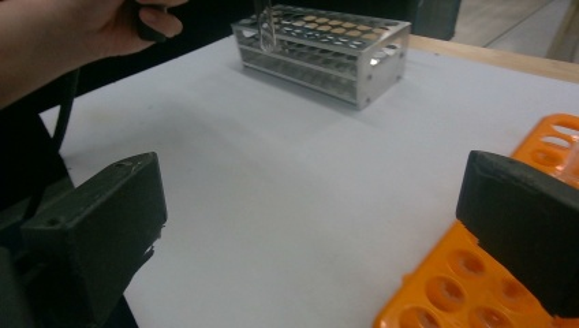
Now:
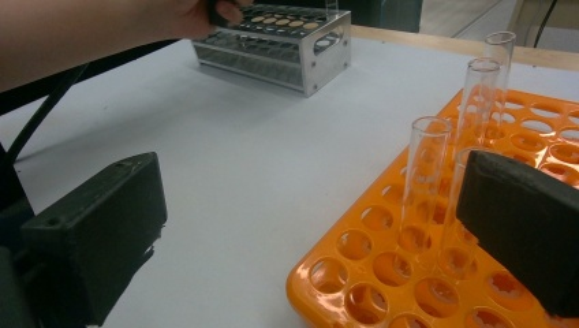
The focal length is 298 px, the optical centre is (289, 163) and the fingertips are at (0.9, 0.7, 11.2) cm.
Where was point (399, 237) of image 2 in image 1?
[495, 290]
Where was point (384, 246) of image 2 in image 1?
[478, 299]
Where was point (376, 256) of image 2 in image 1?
[471, 310]
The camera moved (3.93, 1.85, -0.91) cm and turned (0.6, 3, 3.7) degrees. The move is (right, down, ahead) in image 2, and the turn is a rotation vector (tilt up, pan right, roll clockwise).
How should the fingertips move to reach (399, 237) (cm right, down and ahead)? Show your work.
In image 1: (495, 290)
Lens distortion: small
With the camera's turn undone = (495, 290) rotated by (-0.6, -3, -3.7) degrees = (481, 277)
Shift in x = 481 - 399 = 82 px
Pixels from centre = 481 - 289 = 192 px
Depth = (focal length * move right - pixels from centre * move ahead) / shift = (298 * 3.93 - 192 * (-0.91)) / 82 = (1171.14 - (-174.72)) / 82 = 1345.86 / 82 = 16.4 cm
Right of the camera = (x - centre x) * depth / focal length = (399 - 289) * 16.4 / 298 = 6.1 cm
Down from the camera = (y - centre y) * depth / focal length = (237 - 163) * 16.4 / 298 = 4.1 cm
From the fingertips = (right, down, depth) - fingertips = (6.1, 4.1, 16.4) - (0.9, 0.7, 11.2) = (5.2, 3.4, 5.2) cm
If I closed now, would that point be between the fingertips? no
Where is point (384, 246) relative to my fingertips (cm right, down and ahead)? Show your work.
In image 1: (478, 299)
Lens distortion: small
With the camera's turn undone = (478, 299) rotated by (-0.6, -3, -3.7) degrees = (466, 287)
Shift in x = 466 - 384 = 82 px
Pixels from centre = 466 - 289 = 177 px
Depth = (focal length * move right - pixels from centre * move ahead) / shift = (298 * 3.93 - 177 * (-0.91)) / 82 = (1171.14 - (-161.07)) / 82 = 1332.21 / 82 = 16.2 cm
Right of the camera = (x - centre x) * depth / focal length = (384 - 289) * 16.2 / 298 = 5.2 cm
Down from the camera = (y - centre y) * depth / focal length = (246 - 163) * 16.2 / 298 = 4.5 cm
From the fingertips = (right, down, depth) - fingertips = (5.2, 4.5, 16.2) - (0.9, 0.7, 11.2) = (4.3, 3.8, 5.0) cm
If I closed now, would that point be between the fingertips? no
